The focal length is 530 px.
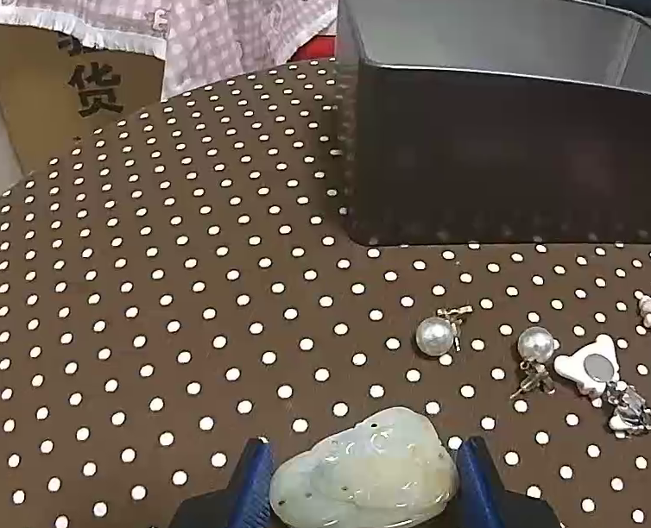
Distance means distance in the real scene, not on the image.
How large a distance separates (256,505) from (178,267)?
0.324ft

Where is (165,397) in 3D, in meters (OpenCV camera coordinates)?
(-0.046, 0.037, 0.144)

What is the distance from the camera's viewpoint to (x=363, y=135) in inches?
6.12

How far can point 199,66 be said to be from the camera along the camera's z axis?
689 mm

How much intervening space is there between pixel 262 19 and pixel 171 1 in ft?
1.053

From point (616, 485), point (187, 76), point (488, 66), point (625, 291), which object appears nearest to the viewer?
point (616, 485)

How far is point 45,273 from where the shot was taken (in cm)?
17.7

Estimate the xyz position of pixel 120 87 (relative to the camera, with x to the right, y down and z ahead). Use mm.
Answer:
(-351, -305, 833)

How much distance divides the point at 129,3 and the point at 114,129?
535mm

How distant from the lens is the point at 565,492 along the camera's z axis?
12.4 cm

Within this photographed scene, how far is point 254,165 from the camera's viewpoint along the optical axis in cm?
21.8

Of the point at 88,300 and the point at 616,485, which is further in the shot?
the point at 88,300

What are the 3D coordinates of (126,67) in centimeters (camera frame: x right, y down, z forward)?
(-33.1, -32.9, 80.4)

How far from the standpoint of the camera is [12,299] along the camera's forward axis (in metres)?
0.168

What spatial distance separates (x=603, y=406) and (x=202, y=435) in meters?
0.117

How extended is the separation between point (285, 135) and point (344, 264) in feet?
0.272

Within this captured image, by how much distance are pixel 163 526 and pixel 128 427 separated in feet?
0.102

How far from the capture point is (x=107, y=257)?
0.596 feet

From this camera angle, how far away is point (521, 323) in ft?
0.535

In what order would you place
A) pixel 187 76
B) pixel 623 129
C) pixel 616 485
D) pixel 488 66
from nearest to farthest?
pixel 616 485
pixel 623 129
pixel 488 66
pixel 187 76

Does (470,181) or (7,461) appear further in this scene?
(470,181)

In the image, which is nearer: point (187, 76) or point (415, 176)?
point (415, 176)

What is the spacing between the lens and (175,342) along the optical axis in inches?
6.20
